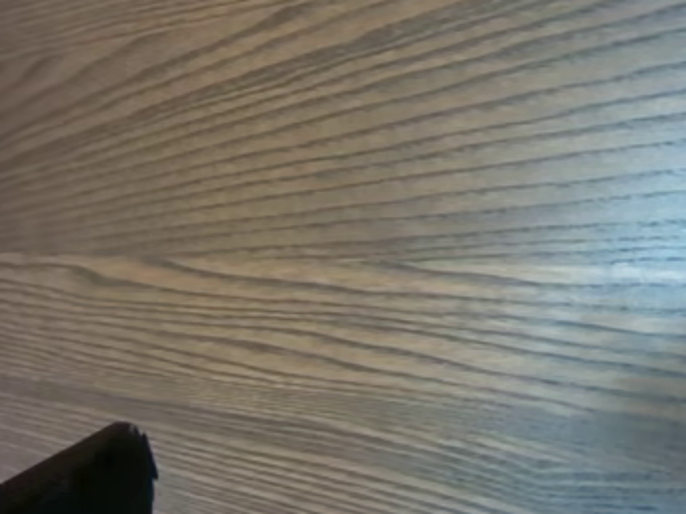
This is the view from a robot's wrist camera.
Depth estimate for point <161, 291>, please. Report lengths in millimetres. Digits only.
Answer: 347
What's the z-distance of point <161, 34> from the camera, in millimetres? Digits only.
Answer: 353
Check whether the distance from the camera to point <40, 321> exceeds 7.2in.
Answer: yes
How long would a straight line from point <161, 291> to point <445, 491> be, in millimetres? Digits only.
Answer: 178
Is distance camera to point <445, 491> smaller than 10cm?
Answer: no
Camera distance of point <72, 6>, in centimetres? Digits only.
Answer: 39.6
